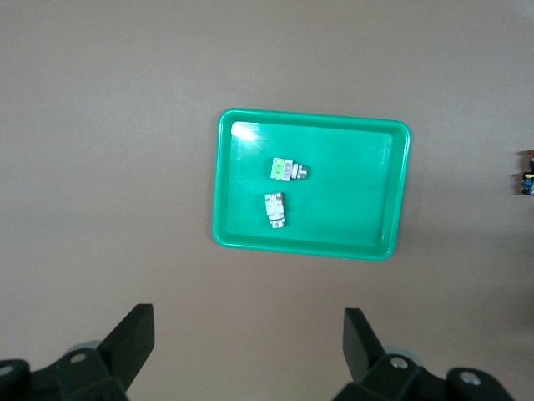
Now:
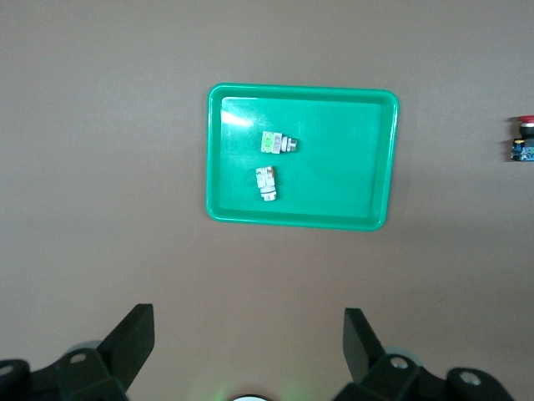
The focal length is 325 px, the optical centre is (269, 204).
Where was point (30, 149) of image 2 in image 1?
[32, 168]
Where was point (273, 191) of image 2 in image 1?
[281, 218]
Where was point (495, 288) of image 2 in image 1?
[502, 321]
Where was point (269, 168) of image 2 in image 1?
[278, 195]
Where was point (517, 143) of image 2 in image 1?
[527, 177]
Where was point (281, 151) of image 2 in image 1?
[291, 178]
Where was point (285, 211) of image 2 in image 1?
[293, 238]
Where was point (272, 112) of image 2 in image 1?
[283, 138]
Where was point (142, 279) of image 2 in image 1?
[143, 303]
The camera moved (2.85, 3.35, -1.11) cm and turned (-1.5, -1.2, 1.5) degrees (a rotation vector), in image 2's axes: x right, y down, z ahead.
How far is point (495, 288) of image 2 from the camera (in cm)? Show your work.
In image 1: (502, 321)
Lens distortion: small
With the camera's turn undone = (502, 321) rotated by (1.5, 1.2, -1.5) degrees = (513, 307)
Parallax in y = 307 − 288 = 19 px
Pixels from centre = 307 − 204 = 103 px
Depth = (focal length × move down − pixels from centre × move ahead) ÷ parallax = (325 × 3.35 − 103 × (-1.11)) ÷ 19 = (1088.75 − (-114.33)) ÷ 19 = 1203.08 ÷ 19 = 63.3 cm
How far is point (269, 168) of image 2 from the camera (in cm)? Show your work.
In image 1: (278, 195)
Lens distortion: small
With the camera's turn undone = (278, 195) rotated by (1.5, 1.2, -1.5) degrees = (284, 186)
Parallax in y = 186 − 168 = 18 px
Pixels from centre = 186 − 204 = -18 px
Depth = (focal length × move down − pixels from centre × move ahead) ÷ parallax = (325 × 3.35 − (-18) × (-1.11)) ÷ 18 = (1088.75 − 19.98) ÷ 18 = 1068.77 ÷ 18 = 59.4 cm
